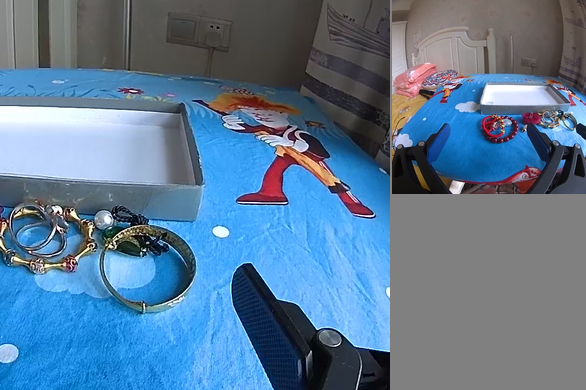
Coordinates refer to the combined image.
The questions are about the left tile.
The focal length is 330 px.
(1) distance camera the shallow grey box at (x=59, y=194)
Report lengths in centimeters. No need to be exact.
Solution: It's roughly 22 cm from the lens.
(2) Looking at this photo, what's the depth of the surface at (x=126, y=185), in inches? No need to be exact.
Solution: Close to 9 in.
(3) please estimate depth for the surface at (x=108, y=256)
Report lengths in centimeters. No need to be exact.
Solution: 21 cm.
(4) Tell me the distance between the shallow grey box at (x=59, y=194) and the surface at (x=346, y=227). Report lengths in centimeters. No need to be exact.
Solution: They're about 24 cm apart.
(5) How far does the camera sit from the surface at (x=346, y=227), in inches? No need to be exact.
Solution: That's 11 in.
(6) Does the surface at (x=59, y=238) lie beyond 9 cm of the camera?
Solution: Yes
